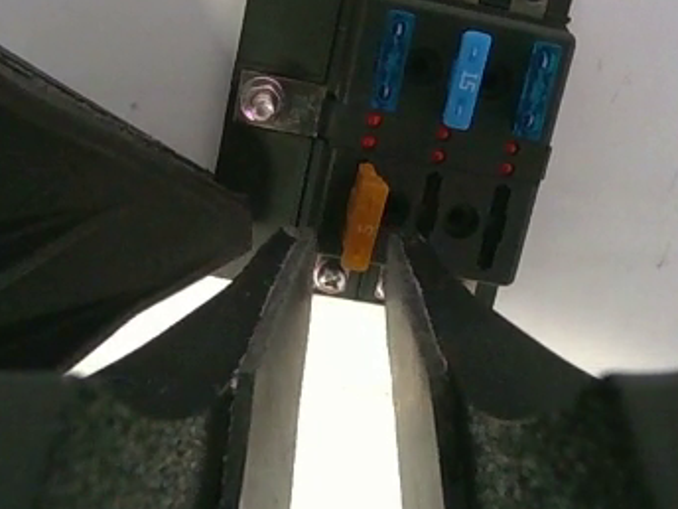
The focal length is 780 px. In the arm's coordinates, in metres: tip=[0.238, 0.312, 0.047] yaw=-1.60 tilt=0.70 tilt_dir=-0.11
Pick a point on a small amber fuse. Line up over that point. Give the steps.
Small amber fuse: at (367, 198)
Where the gripper would land: (328, 202)
Gap right in the picture ≈ 0.008 m
Gap up in the picture ≈ 0.006 m
Picture right, in the arm's axes = (cos(yaw), sin(yaw)) = (cos(-1.60), sin(-1.60)) = (-0.029, -1.000)
Picture up, in the arm's axes = (-sin(yaw), cos(yaw)) = (1.000, -0.029)
Move = gap right * picture right + gap up * picture up = 0.008 * (-0.029, -1.000) + 0.006 * (1.000, -0.029) = (0.006, -0.008) m
Goal = tip + move = (0.238, 0.312) + (0.006, -0.008) = (0.244, 0.304) m
Distance to move = sqrt(0.006^2 + (-0.008)^2) = 0.010 m
Lined up before moving (within 0.02 m)? 0.010 < 0.02, so yes
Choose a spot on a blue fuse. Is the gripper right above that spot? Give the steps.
Blue fuse: at (472, 54)
Where the gripper would land: (328, 202)
Gap right in the picture ≈ 0.030 m
Gap up in the picture ≈ 0.036 m
Picture right, in the arm's axes = (cos(yaw), sin(yaw)) = (cos(-1.60), sin(-1.60)) = (-0.029, -1.000)
Picture up, in the arm's axes = (-sin(yaw), cos(yaw)) = (1.000, -0.029)
Move = gap right * picture right + gap up * picture up = 0.030 * (-0.029, -1.000) + 0.036 * (1.000, -0.029) = (0.035, -0.031) m
Goal = tip + move = (0.238, 0.312) + (0.035, -0.031) = (0.273, 0.281) m
Distance to move = sqrt(0.035^2 + (-0.031)^2) = 0.047 m
Lined up (within 0.02 m)? 0.047 >= 0.02, so no
